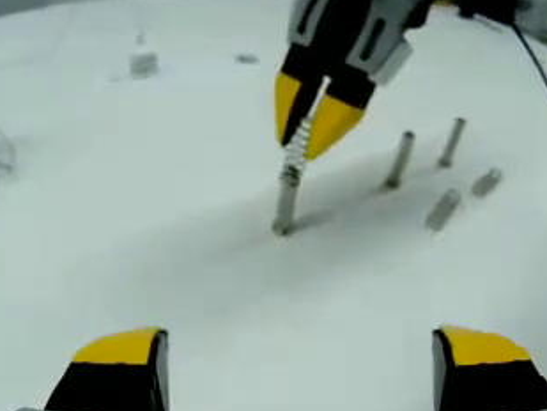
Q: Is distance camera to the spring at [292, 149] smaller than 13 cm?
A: nope
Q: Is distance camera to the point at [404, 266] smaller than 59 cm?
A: yep
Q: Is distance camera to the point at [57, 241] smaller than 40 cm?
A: yep
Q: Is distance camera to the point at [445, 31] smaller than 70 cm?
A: nope
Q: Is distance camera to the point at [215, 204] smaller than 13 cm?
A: nope
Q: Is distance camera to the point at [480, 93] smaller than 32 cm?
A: nope
